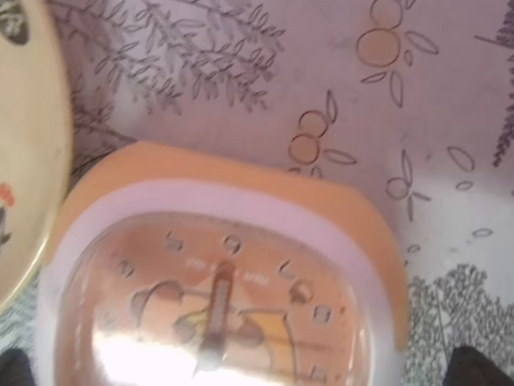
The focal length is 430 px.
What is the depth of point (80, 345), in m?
0.116
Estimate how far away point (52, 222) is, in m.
0.129
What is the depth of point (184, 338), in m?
0.118
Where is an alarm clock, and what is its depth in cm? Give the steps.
Location: (223, 308)
Edge pixels: (38, 304), (398, 382)
Span in the image = sqrt((398 - 38)^2 + (382 - 304)^2) = 368 px
True span: about 9.5 cm
Distance = focal length * true span / span in the image = 430 * 9.5 / 368 = 11.1 cm
